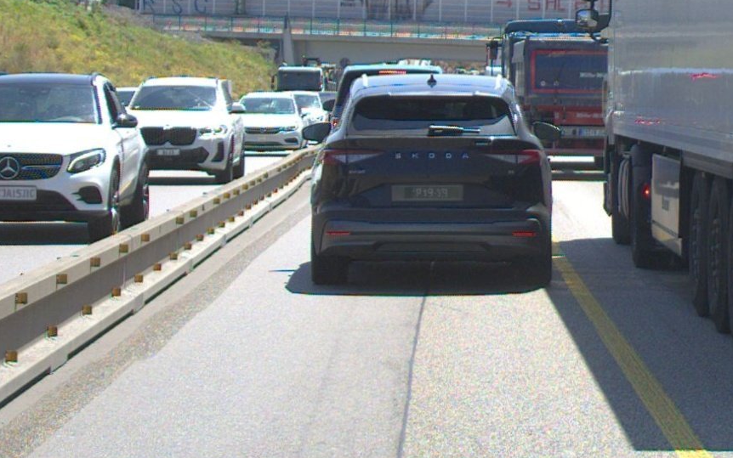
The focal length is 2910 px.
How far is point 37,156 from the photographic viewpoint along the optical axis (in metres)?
28.6

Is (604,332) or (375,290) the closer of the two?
(604,332)

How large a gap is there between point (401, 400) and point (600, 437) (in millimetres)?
1566

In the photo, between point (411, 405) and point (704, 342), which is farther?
point (704, 342)

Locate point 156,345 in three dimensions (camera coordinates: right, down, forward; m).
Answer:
(-1.22, 0.67, 16.98)

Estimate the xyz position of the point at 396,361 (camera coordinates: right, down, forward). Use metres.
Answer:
(0.17, 0.72, 15.96)

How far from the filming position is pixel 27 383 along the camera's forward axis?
45.0ft

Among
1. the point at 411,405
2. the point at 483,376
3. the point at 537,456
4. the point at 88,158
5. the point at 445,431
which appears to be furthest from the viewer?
the point at 88,158

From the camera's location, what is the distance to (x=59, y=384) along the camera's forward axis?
14.7m

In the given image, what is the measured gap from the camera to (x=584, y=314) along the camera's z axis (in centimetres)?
1941

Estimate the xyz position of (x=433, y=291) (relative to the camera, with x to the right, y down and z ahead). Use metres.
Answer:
(0.50, 0.45, 21.63)

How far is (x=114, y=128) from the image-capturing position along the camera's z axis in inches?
1154

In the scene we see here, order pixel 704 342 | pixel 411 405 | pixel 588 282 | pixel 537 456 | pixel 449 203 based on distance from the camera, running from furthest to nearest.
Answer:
pixel 588 282 > pixel 449 203 > pixel 704 342 > pixel 411 405 > pixel 537 456

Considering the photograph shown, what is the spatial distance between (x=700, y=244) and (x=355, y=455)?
905 centimetres

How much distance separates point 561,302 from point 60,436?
8089 millimetres

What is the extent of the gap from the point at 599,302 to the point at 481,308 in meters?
0.97

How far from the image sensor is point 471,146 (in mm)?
20820

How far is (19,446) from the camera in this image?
1223cm

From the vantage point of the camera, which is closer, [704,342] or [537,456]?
[537,456]

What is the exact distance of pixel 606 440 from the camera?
12508 millimetres

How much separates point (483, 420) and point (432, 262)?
783cm

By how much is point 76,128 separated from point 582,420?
16.3 metres

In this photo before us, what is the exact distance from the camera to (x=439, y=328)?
18320 mm
